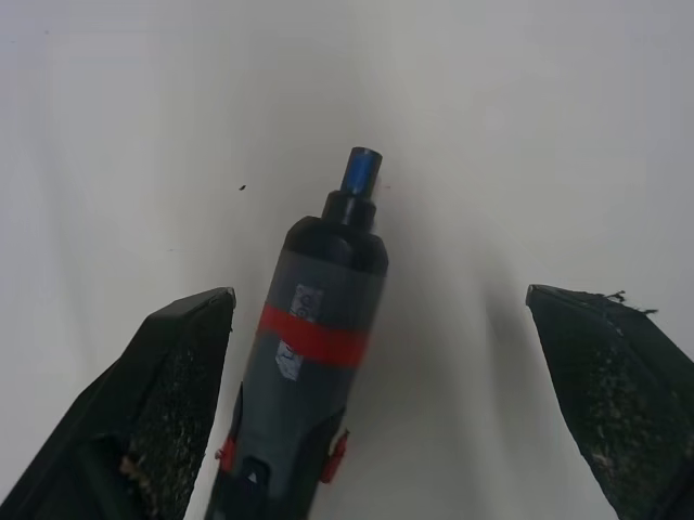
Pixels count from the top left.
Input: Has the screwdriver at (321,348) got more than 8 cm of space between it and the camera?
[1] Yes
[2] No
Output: 1
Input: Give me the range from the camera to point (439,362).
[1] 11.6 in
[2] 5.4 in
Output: 2
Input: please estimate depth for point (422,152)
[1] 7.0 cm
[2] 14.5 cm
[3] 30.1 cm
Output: 2
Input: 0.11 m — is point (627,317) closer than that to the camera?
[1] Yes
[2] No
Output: 1
